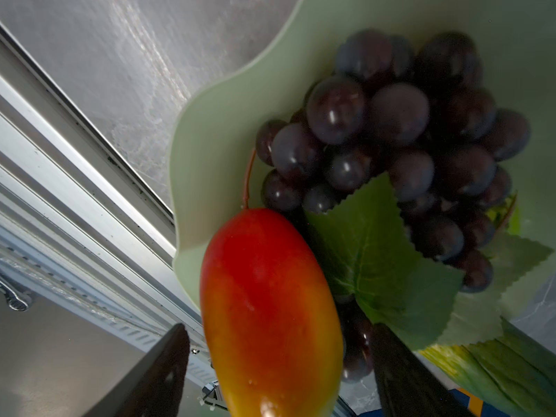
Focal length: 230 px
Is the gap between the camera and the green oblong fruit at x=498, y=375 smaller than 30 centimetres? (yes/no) yes
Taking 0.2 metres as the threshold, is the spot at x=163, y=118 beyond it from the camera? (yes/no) no
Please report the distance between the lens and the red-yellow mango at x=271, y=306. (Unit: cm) around 8 centimetres
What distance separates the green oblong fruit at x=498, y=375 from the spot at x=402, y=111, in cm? around 16 centimetres
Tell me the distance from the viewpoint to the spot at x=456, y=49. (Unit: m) around 0.07 metres
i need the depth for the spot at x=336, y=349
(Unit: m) around 0.08 metres
